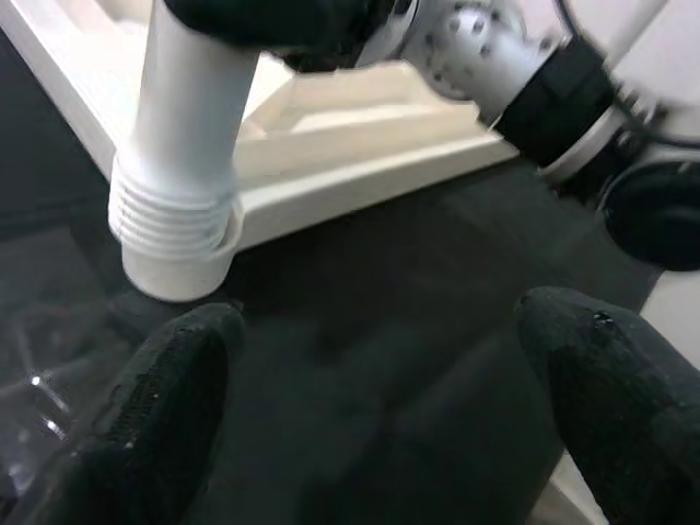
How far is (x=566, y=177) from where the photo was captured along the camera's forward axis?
0.768ft

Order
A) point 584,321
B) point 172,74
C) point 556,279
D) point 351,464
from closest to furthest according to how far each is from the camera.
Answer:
point 584,321, point 172,74, point 351,464, point 556,279

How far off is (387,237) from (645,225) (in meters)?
0.157

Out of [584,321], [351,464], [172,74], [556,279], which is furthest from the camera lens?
[556,279]

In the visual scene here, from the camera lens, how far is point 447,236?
35.2 cm

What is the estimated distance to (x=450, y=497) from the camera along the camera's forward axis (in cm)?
21.4

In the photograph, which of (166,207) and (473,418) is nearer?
(166,207)

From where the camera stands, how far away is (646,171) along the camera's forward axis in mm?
212

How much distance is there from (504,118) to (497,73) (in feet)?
0.077

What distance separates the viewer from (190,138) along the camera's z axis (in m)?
0.165

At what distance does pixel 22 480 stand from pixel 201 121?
0.142 meters

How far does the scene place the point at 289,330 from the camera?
0.766ft

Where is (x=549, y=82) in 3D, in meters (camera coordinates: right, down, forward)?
(0.097, -0.091, 0.211)

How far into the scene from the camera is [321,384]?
8.78 inches

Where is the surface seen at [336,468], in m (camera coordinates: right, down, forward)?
(-0.007, 0.091, 0.200)

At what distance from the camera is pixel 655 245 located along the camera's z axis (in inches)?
9.01

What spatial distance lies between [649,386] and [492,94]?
197 mm

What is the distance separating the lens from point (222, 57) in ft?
0.471

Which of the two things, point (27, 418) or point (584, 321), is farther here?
point (27, 418)

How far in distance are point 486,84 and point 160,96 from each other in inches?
6.17

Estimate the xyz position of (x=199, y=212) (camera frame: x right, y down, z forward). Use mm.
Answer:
(-65, -24, 186)

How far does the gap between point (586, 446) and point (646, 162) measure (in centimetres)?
19.4

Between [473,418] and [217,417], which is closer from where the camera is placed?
[217,417]
